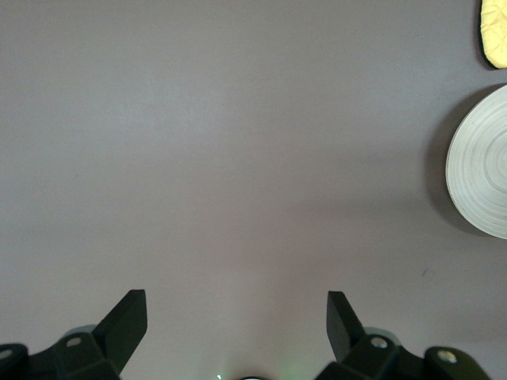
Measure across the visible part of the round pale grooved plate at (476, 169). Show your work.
Physical span ~ 22.7 cm
Edge pixels: (476, 105), (476, 226)
Span in pixels = 226 - 105 = 121 px
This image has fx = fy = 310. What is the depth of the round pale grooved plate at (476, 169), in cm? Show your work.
Depth = focal length * physical span / span in pixels = 310 * 22.7 / 121 = 58.2 cm
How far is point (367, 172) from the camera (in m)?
0.610
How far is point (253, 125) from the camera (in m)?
0.598
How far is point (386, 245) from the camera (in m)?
0.639
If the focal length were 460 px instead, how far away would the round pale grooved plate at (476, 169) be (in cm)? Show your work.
Depth = focal length * physical span / span in pixels = 460 * 22.7 / 121 = 86.3 cm
